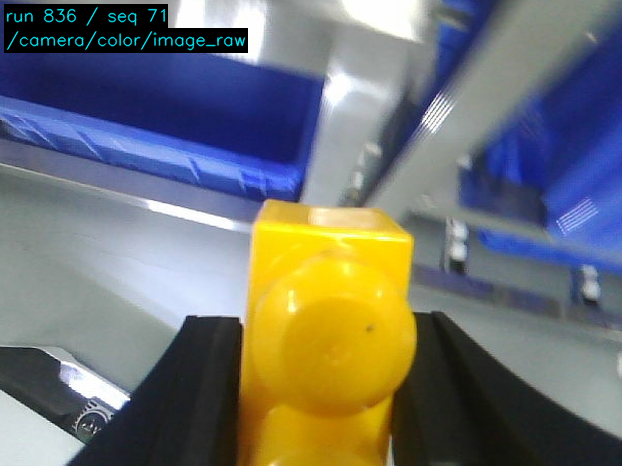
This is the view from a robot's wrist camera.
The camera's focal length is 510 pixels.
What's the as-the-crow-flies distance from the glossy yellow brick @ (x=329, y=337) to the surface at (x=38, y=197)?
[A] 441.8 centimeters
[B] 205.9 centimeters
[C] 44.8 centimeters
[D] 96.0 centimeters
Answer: [D] 96.0 centimeters
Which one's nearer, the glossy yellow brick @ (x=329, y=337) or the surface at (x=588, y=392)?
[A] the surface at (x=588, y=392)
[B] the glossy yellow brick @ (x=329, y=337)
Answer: [B] the glossy yellow brick @ (x=329, y=337)
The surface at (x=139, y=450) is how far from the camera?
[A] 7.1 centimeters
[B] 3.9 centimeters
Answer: [A] 7.1 centimeters
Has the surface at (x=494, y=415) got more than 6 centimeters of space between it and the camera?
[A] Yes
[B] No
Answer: [A] Yes
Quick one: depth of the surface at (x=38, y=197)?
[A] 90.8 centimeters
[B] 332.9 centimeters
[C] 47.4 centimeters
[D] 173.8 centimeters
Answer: [A] 90.8 centimeters
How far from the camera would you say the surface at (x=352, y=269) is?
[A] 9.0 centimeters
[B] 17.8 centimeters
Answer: [A] 9.0 centimeters
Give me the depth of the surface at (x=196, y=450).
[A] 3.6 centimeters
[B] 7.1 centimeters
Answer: [B] 7.1 centimeters
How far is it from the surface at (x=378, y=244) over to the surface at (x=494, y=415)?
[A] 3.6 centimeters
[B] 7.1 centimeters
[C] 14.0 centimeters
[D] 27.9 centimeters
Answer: [A] 3.6 centimeters
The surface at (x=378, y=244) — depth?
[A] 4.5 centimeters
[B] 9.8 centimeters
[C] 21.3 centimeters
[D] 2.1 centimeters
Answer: [B] 9.8 centimeters
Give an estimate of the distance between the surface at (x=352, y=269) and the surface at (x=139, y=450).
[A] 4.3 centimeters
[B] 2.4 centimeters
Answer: [A] 4.3 centimeters
